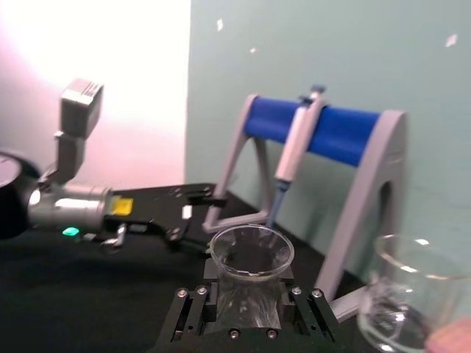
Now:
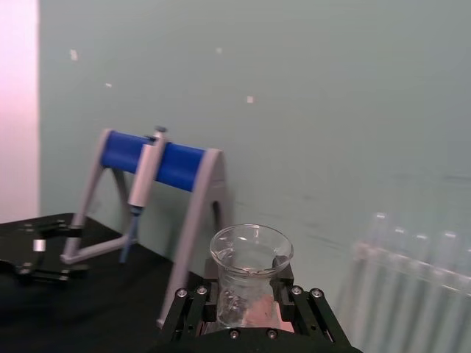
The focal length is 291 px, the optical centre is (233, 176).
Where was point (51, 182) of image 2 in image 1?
[195, 152]
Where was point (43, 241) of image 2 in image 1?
[190, 208]
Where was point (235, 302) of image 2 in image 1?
moved
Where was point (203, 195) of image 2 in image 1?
[374, 172]
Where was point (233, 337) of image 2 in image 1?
on the gripper
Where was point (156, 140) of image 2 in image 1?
[312, 101]
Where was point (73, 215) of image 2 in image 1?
[215, 185]
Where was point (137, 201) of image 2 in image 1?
[285, 174]
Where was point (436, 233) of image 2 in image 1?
out of view
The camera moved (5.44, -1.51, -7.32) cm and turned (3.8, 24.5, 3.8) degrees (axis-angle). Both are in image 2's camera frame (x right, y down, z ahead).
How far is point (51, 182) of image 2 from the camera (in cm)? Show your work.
In image 1: (195, 152)
Lens distortion: small
With the camera's turn undone = (195, 152) rotated by (-3.8, -24.5, -3.8) degrees = (51, 177)
Disparity in y = 177 - 182 = -5 px, too small to triangulate
Depth by eye: about 96.1 cm
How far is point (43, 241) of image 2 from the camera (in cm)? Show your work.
In image 1: (190, 208)
Lens distortion: small
With the camera's turn undone = (190, 208) rotated by (-3.8, -24.5, -3.8) degrees = (47, 244)
Disparity in x = 47 - 43 = 4 px, too small to triangulate
Depth by eye: about 38.0 cm
